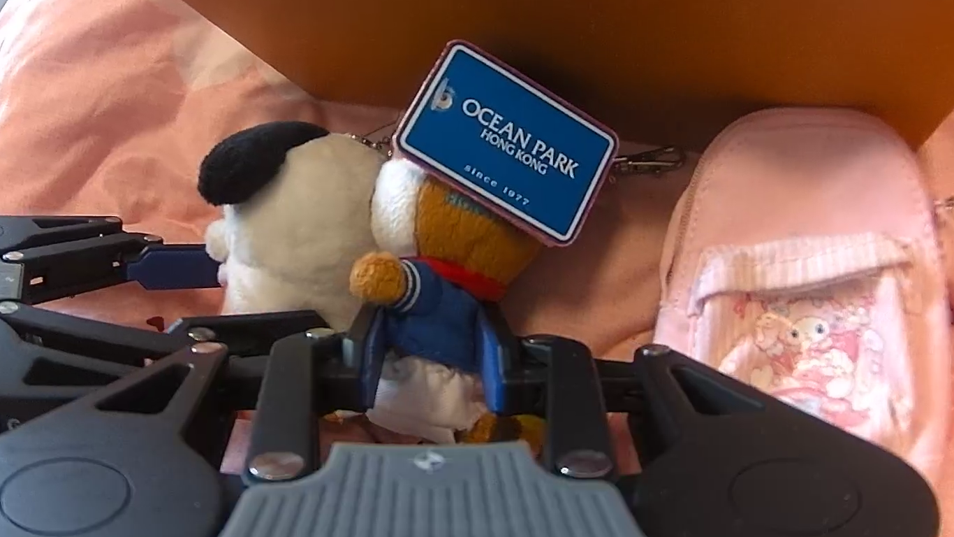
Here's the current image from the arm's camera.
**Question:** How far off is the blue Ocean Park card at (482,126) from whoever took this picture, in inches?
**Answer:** 5.6 in

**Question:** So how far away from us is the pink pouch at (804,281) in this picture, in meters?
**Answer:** 0.102 m

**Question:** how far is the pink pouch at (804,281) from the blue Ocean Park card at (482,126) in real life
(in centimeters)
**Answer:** 9.5 cm

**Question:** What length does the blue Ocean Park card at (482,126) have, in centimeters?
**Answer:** 5.9 cm

